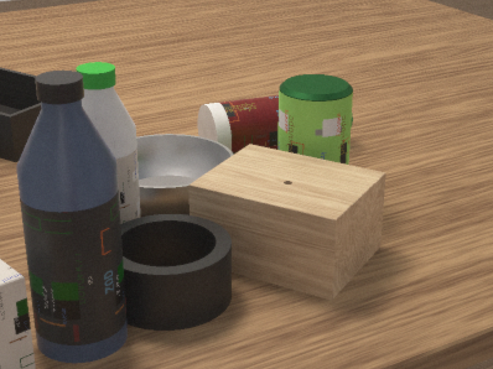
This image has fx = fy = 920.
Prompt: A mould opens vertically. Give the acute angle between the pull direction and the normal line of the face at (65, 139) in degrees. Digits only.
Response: 63

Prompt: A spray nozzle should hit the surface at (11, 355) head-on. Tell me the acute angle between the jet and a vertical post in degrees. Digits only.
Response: 90

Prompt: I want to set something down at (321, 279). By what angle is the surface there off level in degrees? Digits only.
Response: 90

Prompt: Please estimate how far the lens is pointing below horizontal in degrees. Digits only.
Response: 24

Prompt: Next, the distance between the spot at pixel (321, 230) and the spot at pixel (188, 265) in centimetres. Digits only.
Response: 10.6

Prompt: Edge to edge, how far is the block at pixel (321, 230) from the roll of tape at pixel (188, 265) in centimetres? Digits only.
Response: 0.7

